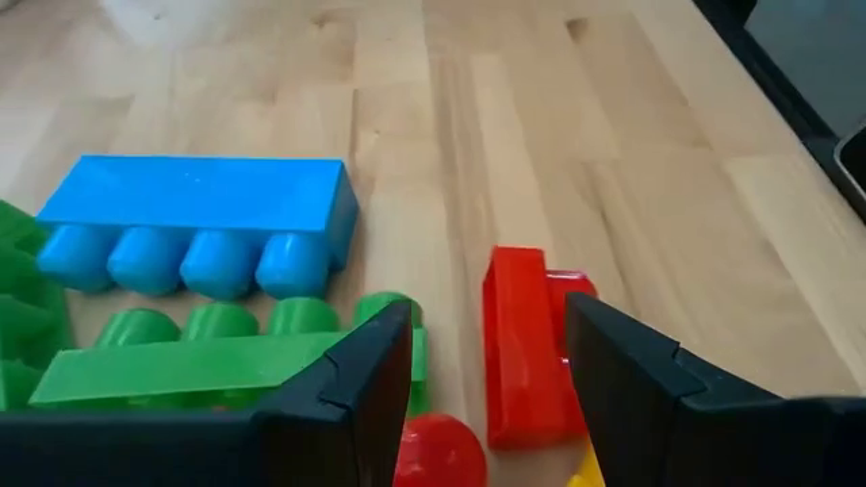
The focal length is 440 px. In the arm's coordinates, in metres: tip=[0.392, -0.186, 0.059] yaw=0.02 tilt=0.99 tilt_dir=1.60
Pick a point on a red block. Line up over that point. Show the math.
Red block: pixel (533, 407)
Going straight down, the gripper lands at: (468, 399)
Offset right in the image ≈ 0.017 m
Offset up in the image ≈ -0.012 m
Image right, in the arm's axes = (cos(yaw), sin(yaw)) = (cos(0.02), sin(0.02)) = (1.000, 0.020)
Image up, in the arm's axes = (-sin(yaw), cos(yaw)) = (-0.020, 1.000)
Move = offset right * image right + offset up * image up = 0.017 * (1.000, 0.020) + (-0.012) * (-0.020, 1.000) = (0.017, -0.012) m
Goal = tip + move = (0.392, -0.186) + (0.017, -0.012) = (0.409, -0.198) m
Distance to move = sqrt(0.017^2 + (-0.012)^2) = 0.021 m
Lined up to begin with (within 0.02 m)? 0.021 >= 0.02, so no
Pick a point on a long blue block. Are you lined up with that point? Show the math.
Long blue block: pixel (160, 221)
Going straight down, the gripper lands at: (468, 399)
Offset right in the image ≈ -0.123 m
Offset up in the image ≈ 0.063 m
Image right, in the arm's axes = (cos(yaw), sin(yaw)) = (cos(0.02), sin(0.02)) = (1.000, 0.020)
Image up, in the arm's axes = (-sin(yaw), cos(yaw)) = (-0.020, 1.000)
Move = offset right * image right + offset up * image up = -0.123 * (1.000, 0.020) + 0.063 * (-0.020, 1.000) = (-0.124, 0.061) m
Goal = tip + move = (0.392, -0.186) + (-0.124, 0.061) = (0.268, -0.125) m
Distance to move = sqrt((-0.124)^2 + 0.061^2) = 0.138 m
Lined up (within 0.02 m)? 0.138 >= 0.02, so no
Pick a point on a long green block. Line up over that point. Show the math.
Long green block: pixel (152, 367)
Going straight down, the gripper lands at: (468, 399)
Offset right in the image ≈ -0.102 m
Offset up in the image ≈ 0.002 m
Image right, in the arm's axes = (cos(yaw), sin(yaw)) = (cos(0.02), sin(0.02)) = (1.000, 0.020)
Image up, in the arm's axes = (-sin(yaw), cos(yaw)) = (-0.020, 1.000)
Move = offset right * image right + offset up * image up = -0.102 * (1.000, 0.020) + 0.002 * (-0.020, 1.000) = (-0.102, 0.000) m
Goal = tip + move = (0.392, -0.186) + (-0.102, 0.000) = (0.290, -0.186) m
Distance to move = sqrt((-0.102)^2 + 0.000^2) = 0.102 m
Lined up to begin with (within 0.02 m)? 0.102 >= 0.02, so no
